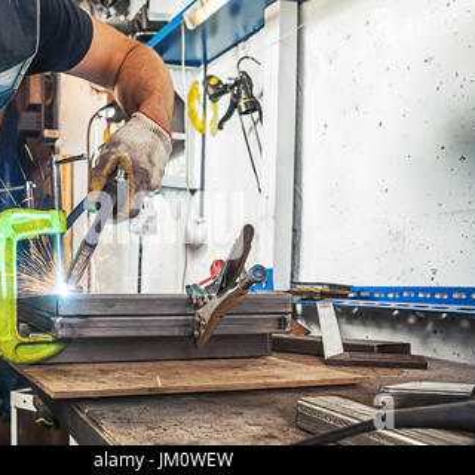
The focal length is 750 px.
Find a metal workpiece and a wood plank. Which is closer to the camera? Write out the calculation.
Metal workpiece: pixel (153, 325), depth: about 104.9 cm
Wood plank: pixel (178, 377), depth: about 95.2 cm
Compare the depths: 95.2 < 104.9
Answer: wood plank
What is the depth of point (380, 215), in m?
1.546
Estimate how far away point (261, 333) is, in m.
1.123
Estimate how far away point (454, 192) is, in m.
1.338
